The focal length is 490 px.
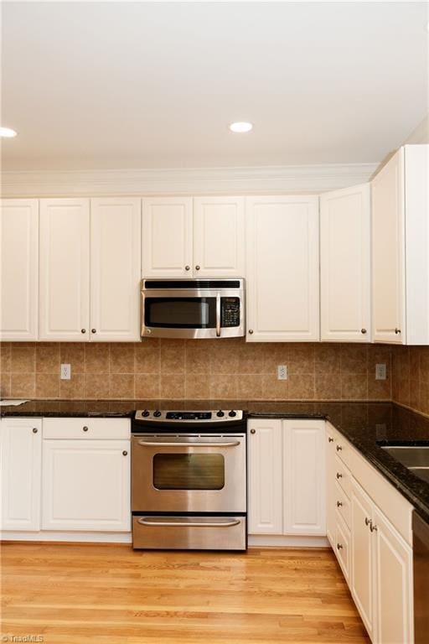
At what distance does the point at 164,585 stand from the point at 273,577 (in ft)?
2.05

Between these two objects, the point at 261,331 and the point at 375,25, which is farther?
the point at 261,331

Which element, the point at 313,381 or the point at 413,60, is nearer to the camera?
the point at 413,60

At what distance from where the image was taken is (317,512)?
10.4 feet

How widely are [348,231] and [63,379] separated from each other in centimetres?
237

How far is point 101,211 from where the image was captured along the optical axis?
11.5 feet

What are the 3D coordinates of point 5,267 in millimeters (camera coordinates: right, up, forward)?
(-1508, 396, 3559)

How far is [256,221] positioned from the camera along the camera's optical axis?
344 centimetres

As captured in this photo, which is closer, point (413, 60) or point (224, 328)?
point (413, 60)

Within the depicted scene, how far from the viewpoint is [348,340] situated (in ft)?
10.5

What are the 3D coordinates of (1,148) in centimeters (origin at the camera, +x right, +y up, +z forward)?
(-144, 117, 334)

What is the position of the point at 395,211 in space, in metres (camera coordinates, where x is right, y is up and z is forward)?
(0.93, 0.56, 2.52)

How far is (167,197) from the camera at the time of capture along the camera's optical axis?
3.47m

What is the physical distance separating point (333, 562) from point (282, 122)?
2.66 m

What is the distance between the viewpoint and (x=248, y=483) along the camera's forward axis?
3.20 metres

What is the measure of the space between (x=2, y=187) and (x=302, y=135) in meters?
2.32

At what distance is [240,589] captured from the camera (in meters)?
2.69

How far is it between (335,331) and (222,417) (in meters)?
0.94

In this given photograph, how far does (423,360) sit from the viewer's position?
9.86 ft

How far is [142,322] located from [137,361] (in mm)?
471

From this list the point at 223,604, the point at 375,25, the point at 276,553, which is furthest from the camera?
the point at 276,553

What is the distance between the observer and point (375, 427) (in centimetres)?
270

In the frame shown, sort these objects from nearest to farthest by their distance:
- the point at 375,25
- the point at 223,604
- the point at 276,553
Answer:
the point at 375,25, the point at 223,604, the point at 276,553
